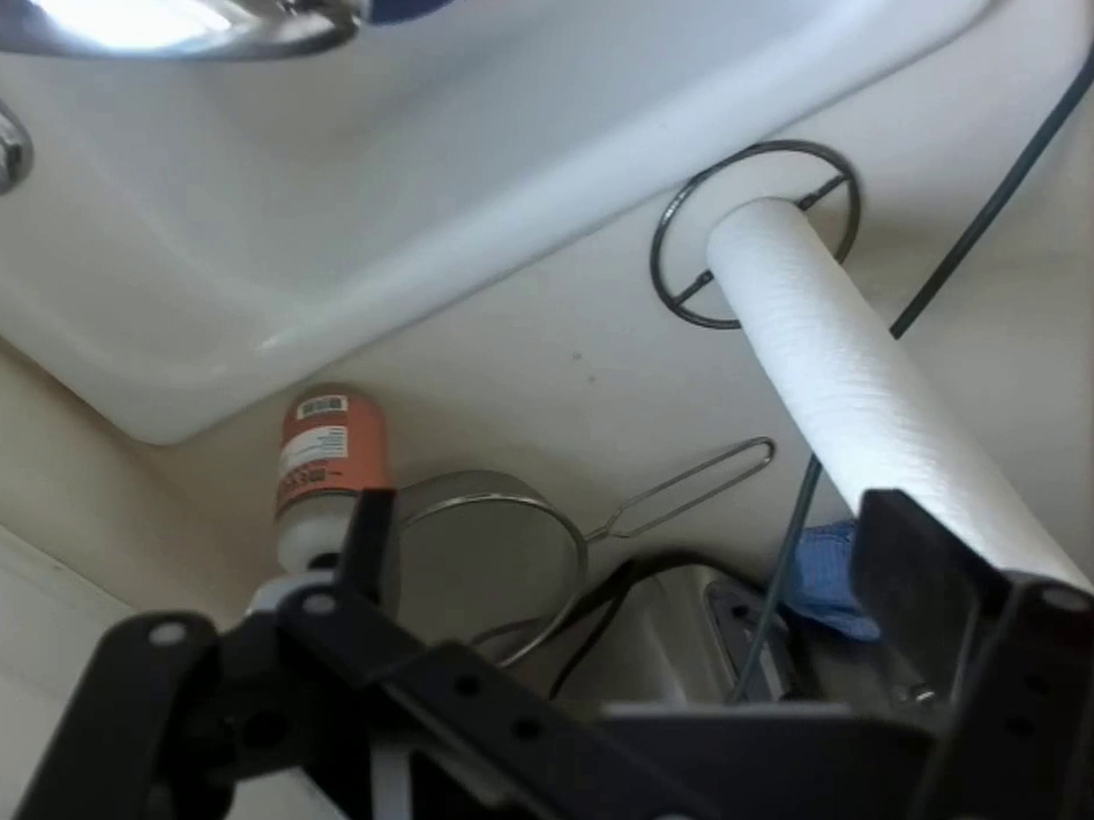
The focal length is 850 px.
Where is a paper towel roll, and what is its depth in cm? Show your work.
Position in the image: (871, 416)
Edge pixels: (826, 467), (929, 387)
Span in pixels = √((929 - 826)² + (467 - 387)²) = 130 px
Actual span ≈ 5.7 cm
Distance from the camera = focal length × actual span / span in pixels = 850 × 5.7 / 130 = 37.3 cm
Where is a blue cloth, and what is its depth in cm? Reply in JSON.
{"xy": [819, 592], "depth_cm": 70.9}
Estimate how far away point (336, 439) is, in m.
0.49
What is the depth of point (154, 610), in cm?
54.5
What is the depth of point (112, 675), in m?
0.10
